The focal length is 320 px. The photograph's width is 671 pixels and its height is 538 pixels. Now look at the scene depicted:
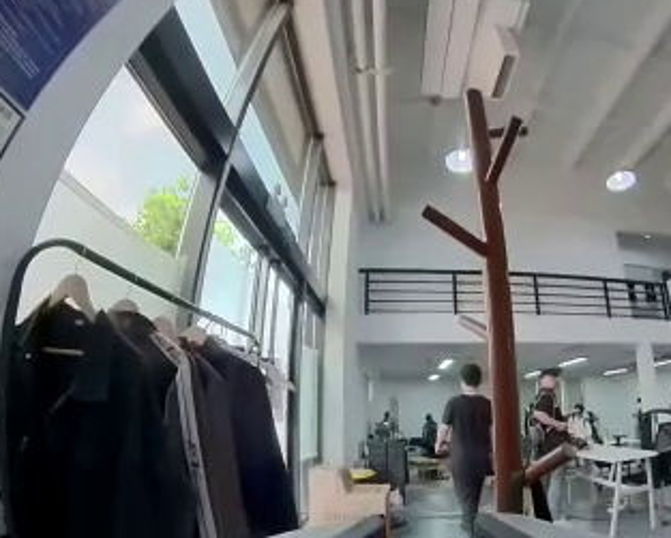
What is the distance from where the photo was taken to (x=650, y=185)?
505.4 cm

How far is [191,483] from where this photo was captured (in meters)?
0.530

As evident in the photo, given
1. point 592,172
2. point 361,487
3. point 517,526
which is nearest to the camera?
point 517,526

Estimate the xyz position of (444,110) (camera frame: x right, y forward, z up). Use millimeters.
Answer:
(1500, 4684, 2447)

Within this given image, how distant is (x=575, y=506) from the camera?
7.107 feet

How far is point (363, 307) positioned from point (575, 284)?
3738mm

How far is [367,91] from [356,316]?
3029mm

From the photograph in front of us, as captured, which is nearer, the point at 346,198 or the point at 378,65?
the point at 378,65

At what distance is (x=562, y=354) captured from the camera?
4514mm

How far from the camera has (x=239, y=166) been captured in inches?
78.47

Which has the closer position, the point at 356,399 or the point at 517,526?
the point at 517,526

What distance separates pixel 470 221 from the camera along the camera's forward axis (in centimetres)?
542.2

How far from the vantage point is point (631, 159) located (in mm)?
4605

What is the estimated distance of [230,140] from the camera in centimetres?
188.4

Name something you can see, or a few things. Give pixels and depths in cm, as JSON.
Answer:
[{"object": "pole", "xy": [483, 245], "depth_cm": 37.5}]

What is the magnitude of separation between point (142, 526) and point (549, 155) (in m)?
7.007

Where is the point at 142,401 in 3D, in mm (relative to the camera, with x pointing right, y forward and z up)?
(-344, 515, -206)

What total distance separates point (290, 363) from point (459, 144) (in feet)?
14.662
